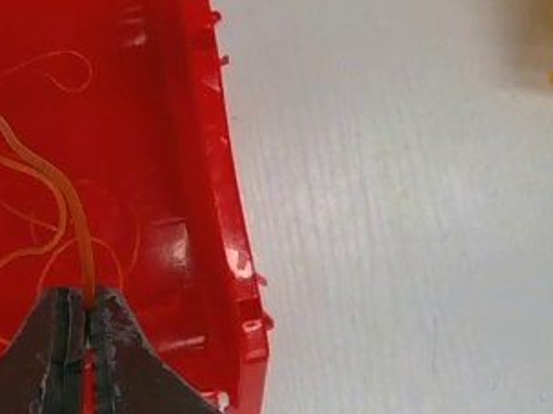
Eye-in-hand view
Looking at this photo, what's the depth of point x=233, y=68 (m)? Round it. 0.33
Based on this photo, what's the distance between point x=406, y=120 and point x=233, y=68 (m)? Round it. 0.07
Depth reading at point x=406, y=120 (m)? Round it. 0.35
